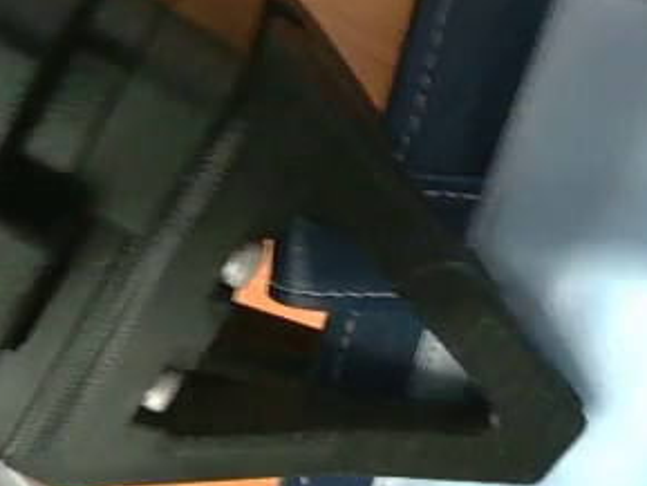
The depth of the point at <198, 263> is 10.1 cm.
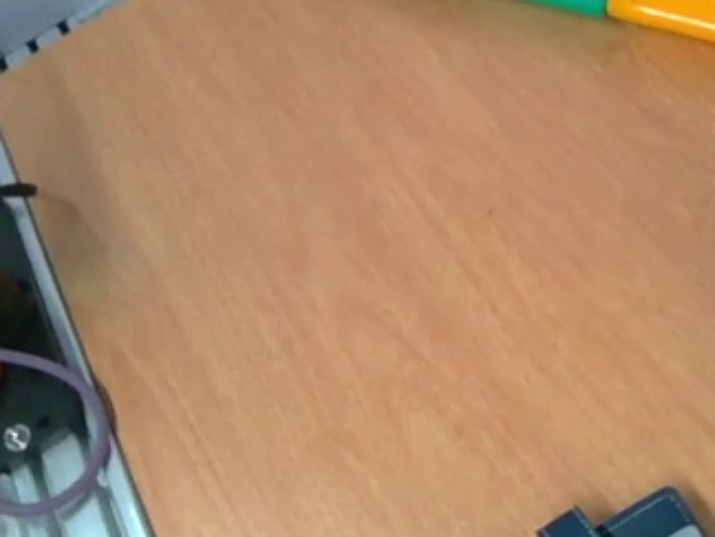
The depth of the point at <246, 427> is 47.8 cm.
